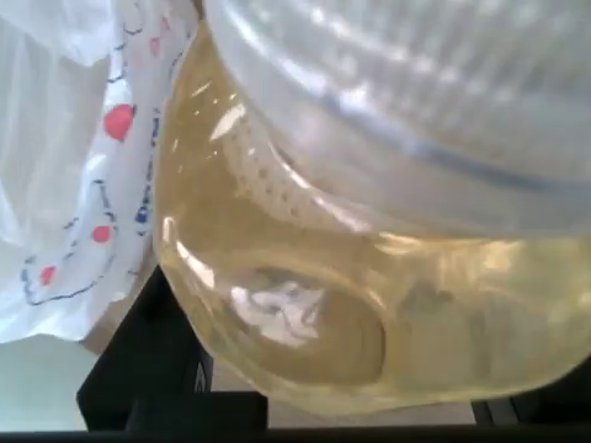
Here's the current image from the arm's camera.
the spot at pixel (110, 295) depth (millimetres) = 313
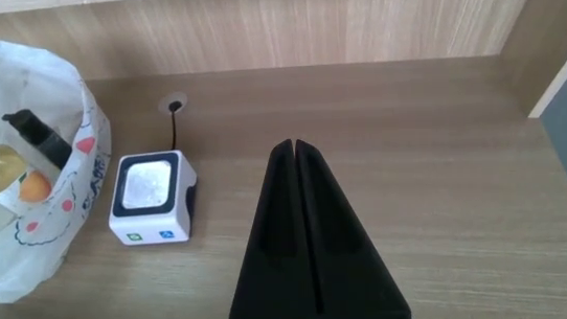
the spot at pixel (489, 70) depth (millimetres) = 589
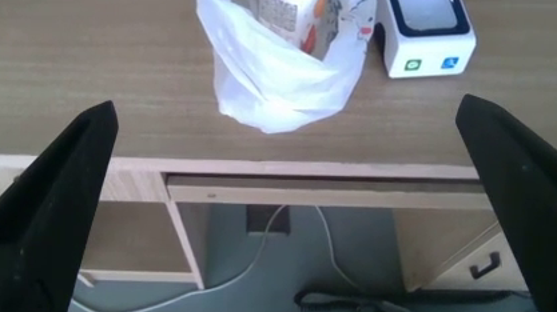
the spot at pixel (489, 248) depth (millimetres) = 774
